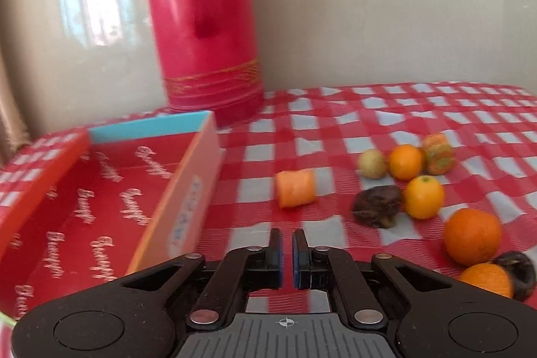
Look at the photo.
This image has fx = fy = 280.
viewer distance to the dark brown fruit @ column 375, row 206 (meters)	0.18
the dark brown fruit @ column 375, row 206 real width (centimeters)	3
